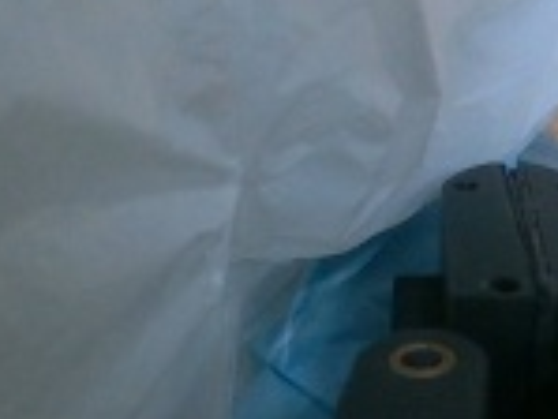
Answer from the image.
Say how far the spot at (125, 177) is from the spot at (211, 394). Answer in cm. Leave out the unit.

3.4

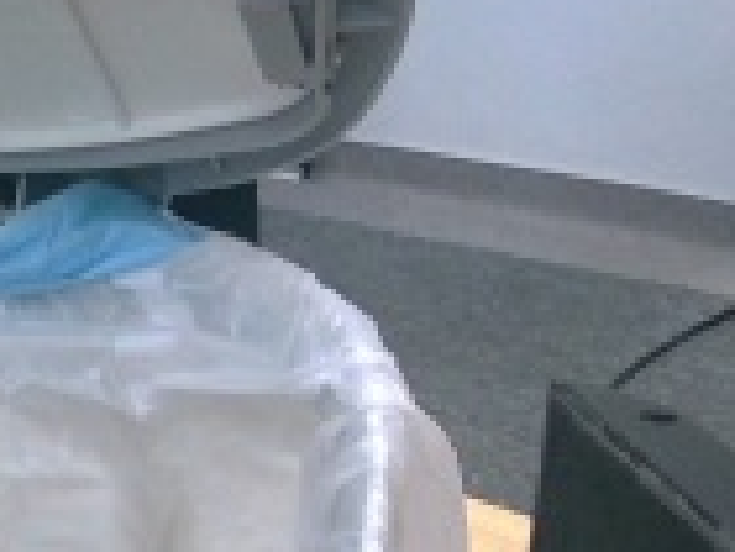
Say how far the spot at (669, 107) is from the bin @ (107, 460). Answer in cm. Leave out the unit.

158.8

